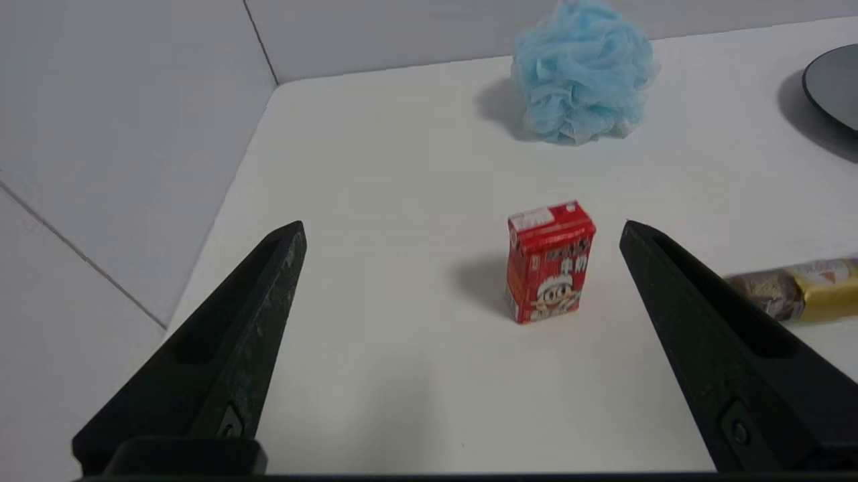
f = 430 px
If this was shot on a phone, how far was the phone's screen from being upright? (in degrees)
49°

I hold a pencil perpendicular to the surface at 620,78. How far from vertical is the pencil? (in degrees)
28°

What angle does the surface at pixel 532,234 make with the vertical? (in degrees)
87°

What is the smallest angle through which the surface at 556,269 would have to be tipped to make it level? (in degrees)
85°

